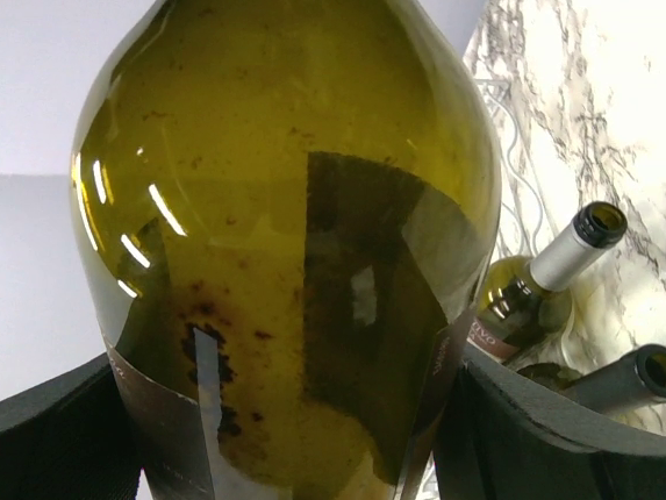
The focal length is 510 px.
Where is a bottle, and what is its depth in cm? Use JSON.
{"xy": [286, 197], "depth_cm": 6.1}
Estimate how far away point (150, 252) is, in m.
0.064
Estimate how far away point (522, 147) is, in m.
0.476
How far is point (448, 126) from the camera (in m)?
0.067
